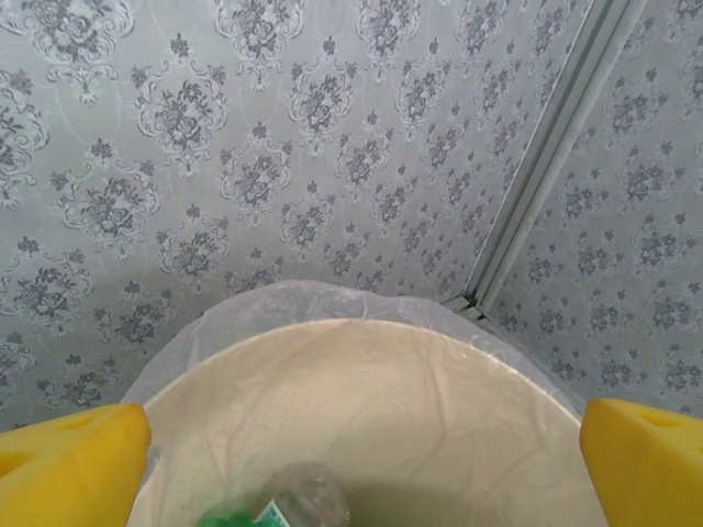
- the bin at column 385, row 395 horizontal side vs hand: right
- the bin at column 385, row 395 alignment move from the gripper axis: right by 1.7 centimetres, down by 14.4 centimetres
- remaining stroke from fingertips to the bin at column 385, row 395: 16.6 centimetres
